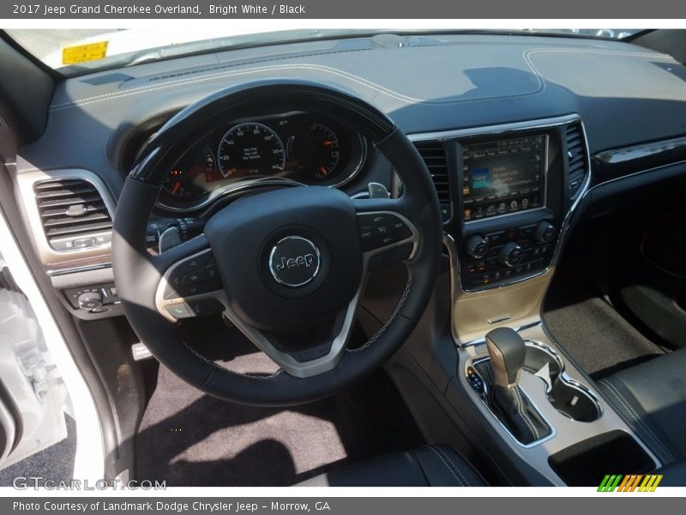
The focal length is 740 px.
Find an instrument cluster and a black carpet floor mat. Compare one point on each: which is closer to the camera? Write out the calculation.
Instrument cluster: at (264, 157), depth ≈ 101.9 cm
Black carpet floor mat: at (267, 435), depth ≈ 133.1 cm
Depths: 101.9 < 133.1
Answer: instrument cluster
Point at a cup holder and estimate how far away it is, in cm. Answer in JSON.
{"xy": [561, 384], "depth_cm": 119.3}
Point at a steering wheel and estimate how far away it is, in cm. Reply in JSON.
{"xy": [277, 255], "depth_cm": 86.3}
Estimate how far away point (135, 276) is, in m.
0.82
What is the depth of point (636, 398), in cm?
112.4
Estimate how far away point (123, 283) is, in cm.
82.1
